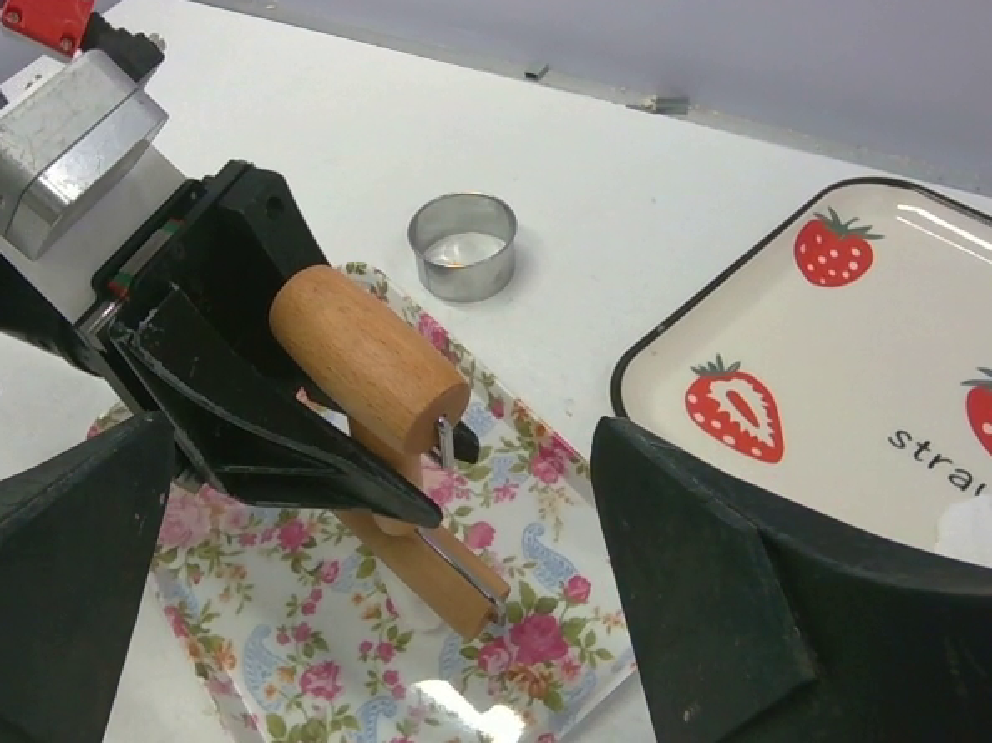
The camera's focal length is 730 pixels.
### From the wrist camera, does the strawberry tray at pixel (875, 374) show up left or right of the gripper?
right

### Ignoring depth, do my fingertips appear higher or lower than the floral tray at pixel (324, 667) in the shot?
Higher

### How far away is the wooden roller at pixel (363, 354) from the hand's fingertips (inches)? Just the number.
2.1

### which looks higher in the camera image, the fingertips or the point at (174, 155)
The point at (174, 155)

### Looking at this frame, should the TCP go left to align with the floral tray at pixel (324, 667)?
Yes

